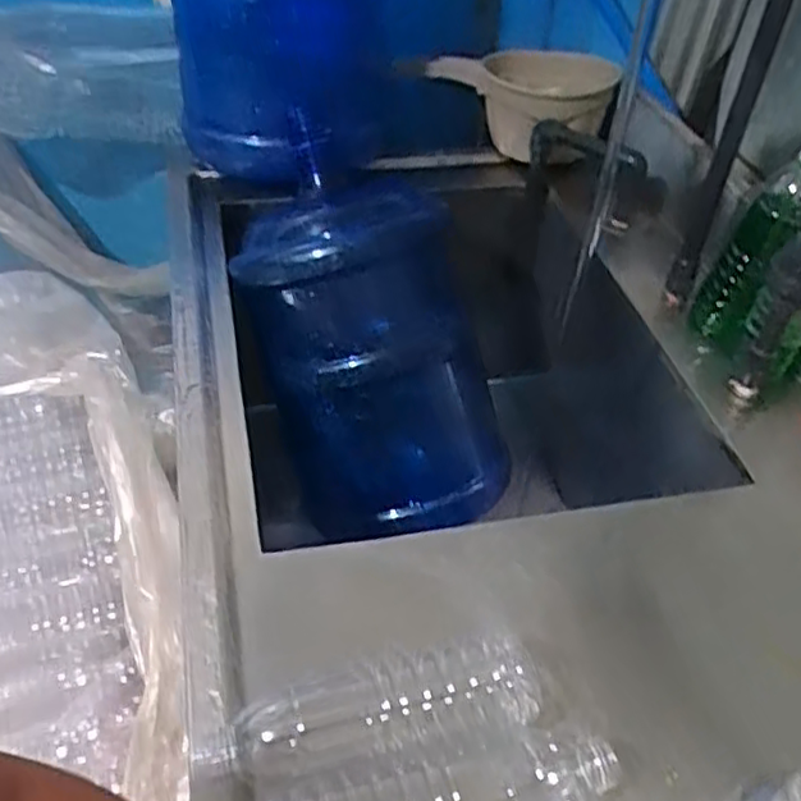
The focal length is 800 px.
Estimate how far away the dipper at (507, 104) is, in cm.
107.5
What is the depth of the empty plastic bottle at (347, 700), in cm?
51.0
